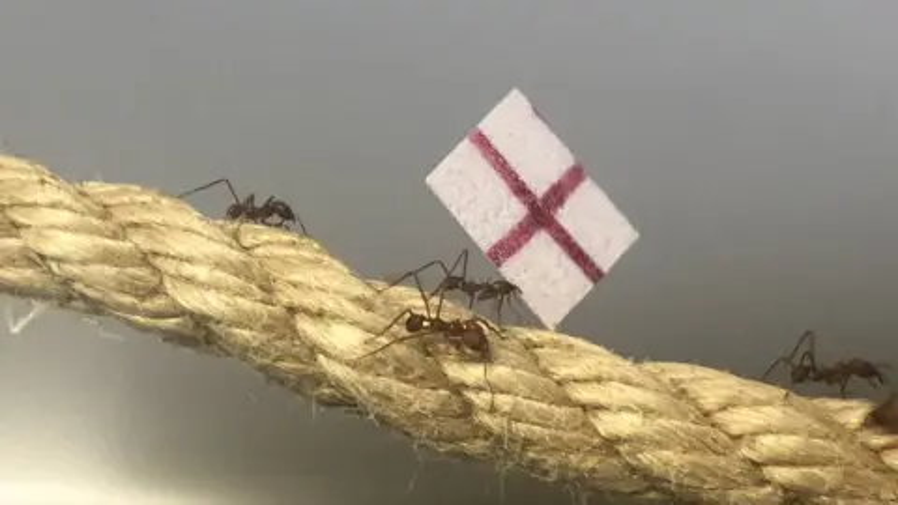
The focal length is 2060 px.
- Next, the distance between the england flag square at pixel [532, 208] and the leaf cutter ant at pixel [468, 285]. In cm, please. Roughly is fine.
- About 1 cm
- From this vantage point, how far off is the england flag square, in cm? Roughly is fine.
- About 19 cm
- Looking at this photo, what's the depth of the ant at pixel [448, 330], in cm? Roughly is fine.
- About 16 cm
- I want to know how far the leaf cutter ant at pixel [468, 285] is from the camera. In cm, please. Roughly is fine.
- About 20 cm
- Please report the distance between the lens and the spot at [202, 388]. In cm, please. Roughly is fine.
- About 23 cm
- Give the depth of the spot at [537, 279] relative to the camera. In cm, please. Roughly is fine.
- About 19 cm
